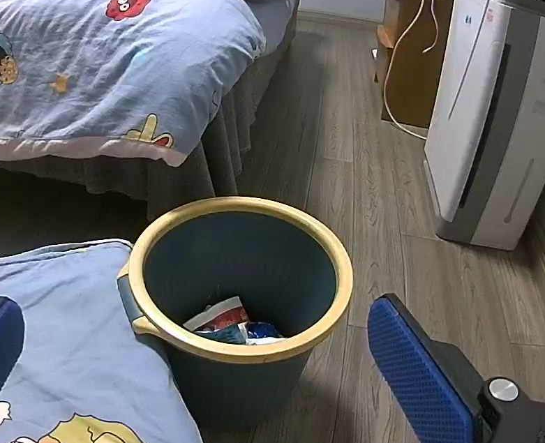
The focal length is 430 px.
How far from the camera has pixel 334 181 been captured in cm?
116.8

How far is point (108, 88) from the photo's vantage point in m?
0.585

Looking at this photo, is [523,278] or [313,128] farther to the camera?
[313,128]

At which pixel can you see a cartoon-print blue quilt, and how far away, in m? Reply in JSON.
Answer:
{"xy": [33, 56], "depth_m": 0.639}

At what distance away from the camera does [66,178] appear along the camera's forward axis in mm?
769

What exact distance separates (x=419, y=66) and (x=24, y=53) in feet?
4.041

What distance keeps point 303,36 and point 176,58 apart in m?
2.138

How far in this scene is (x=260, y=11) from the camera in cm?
83.8

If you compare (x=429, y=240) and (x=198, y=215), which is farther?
(x=429, y=240)

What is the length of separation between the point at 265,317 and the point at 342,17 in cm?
276.8

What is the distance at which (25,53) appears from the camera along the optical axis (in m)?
0.640

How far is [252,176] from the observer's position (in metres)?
1.143

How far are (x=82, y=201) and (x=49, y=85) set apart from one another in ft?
1.253

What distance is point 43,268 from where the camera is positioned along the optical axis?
0.473m

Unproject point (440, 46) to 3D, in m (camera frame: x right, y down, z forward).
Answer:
(0.597, -0.573, 1.302)

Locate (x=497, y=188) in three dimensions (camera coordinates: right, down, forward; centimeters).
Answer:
(52.6, -6.5, 89.7)

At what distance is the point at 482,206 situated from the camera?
934 millimetres

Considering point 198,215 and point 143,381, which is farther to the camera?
point 198,215
